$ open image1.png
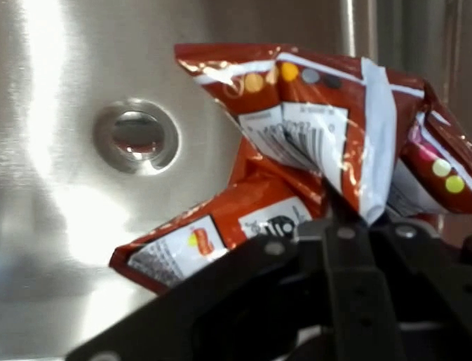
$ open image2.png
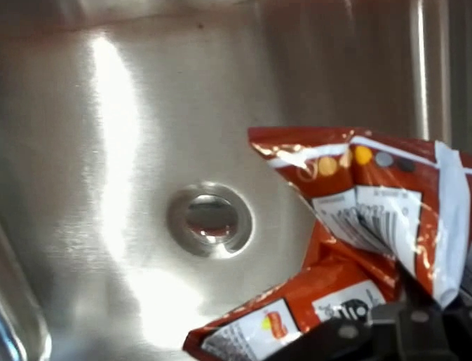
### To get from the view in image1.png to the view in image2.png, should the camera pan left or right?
left

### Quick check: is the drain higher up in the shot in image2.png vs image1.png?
no

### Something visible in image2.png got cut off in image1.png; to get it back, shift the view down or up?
up

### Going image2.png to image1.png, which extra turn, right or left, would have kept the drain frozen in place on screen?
left

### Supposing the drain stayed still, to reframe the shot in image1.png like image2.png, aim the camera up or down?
up

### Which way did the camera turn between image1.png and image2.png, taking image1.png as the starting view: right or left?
left

